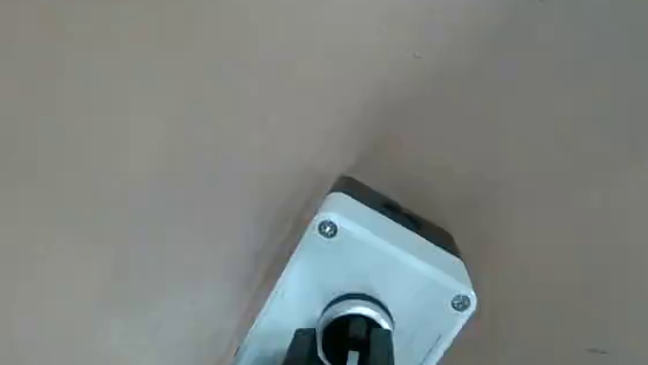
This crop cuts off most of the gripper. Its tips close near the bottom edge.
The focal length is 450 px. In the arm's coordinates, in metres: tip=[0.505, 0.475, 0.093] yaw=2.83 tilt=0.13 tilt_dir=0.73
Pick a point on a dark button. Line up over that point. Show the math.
Dark button: pixel (354, 319)
Spot straight below the gripper: (346, 347)
Error right in the image ≈ 0.001 m
Error up in the image ≈ 0.009 m
Image right, in the arm's axes = (cos(yaw), sin(yaw)) = (cos(2.83), sin(2.83)) = (-0.952, 0.307)
Image up, in the arm's axes = (-sin(yaw), cos(yaw)) = (-0.307, -0.952)
Move = error right · image right + error up · image up = 0.001 · (-0.952, 0.307) + 0.009 · (-0.307, -0.952) = (-0.004, -0.008) m
New position = tip + move = (0.505, 0.475) + (-0.004, -0.008) = (0.501, 0.467) m
Distance to move = √((-0.004)² + (-0.008)²) = 0.009 m
Lined up before the move (within 0.02 m)? 0.009 < 0.02, so yes
